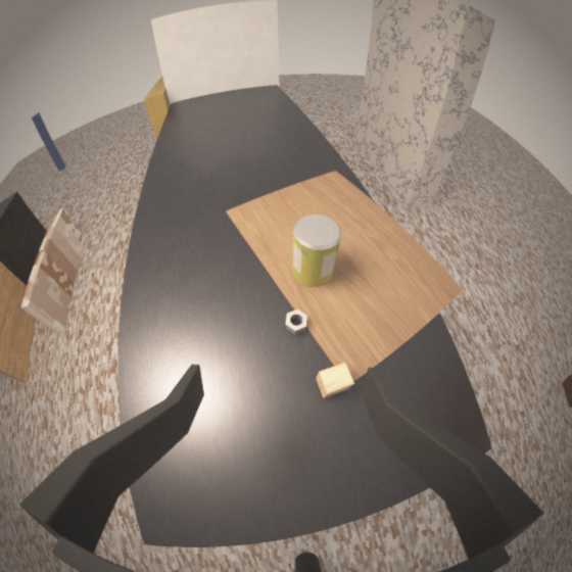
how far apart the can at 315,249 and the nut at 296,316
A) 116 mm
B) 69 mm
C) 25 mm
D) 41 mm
A) 116 mm
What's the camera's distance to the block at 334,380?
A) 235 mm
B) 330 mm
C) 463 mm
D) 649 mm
B) 330 mm
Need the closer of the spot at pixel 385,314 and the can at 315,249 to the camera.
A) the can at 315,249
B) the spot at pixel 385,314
A) the can at 315,249
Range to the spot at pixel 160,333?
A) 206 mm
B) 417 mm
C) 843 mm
B) 417 mm
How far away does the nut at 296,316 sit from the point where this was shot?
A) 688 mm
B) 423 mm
B) 423 mm
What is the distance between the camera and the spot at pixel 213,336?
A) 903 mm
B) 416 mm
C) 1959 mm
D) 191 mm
B) 416 mm
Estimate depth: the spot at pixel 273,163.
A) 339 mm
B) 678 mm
B) 678 mm
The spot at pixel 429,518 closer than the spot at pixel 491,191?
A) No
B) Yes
B) Yes
